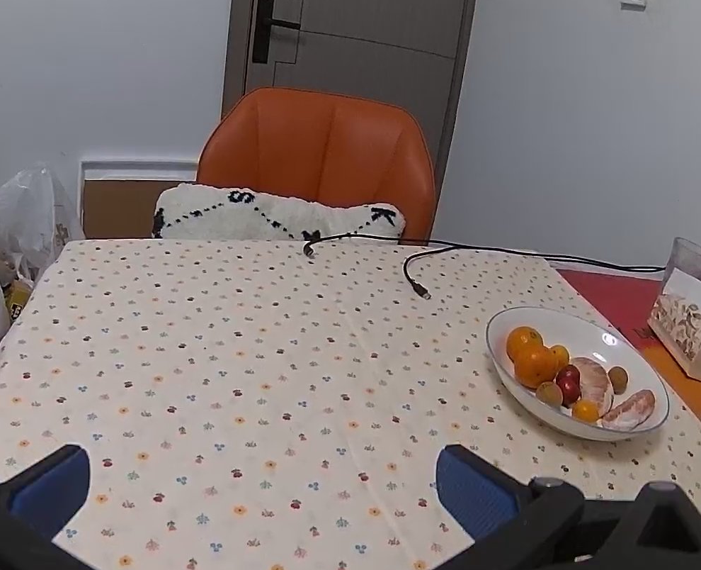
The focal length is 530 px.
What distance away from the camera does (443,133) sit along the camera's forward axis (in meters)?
2.033

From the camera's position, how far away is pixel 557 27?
1.393 meters

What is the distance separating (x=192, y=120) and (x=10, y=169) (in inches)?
27.35

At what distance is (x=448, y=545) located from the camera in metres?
0.314

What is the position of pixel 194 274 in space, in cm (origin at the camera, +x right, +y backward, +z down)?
(-17.8, -58.5, -1.4)

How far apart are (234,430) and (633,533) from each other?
339 mm

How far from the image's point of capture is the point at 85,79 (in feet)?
5.046

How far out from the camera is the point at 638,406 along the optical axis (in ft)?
1.432

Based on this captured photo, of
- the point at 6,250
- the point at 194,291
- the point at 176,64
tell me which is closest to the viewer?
the point at 194,291

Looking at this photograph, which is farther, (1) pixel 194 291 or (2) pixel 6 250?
(2) pixel 6 250

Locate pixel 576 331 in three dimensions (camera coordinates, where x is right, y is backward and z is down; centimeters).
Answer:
(26.2, -56.5, 4.8)

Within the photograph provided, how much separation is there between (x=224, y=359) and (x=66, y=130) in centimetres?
155.8

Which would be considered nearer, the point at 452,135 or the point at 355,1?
the point at 355,1

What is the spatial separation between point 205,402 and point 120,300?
181 mm

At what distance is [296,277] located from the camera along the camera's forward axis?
2.032ft

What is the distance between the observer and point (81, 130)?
160.9 centimetres

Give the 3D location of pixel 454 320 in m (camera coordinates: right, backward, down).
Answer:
(0.120, -0.594, 0.038)

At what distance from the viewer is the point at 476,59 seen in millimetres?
1836

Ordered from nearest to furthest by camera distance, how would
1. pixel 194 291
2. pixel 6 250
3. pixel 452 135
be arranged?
1. pixel 194 291
2. pixel 6 250
3. pixel 452 135

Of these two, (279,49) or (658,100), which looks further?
(279,49)

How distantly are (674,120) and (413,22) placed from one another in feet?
3.543

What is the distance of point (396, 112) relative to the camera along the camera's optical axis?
42.41 inches

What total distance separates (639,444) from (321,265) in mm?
429
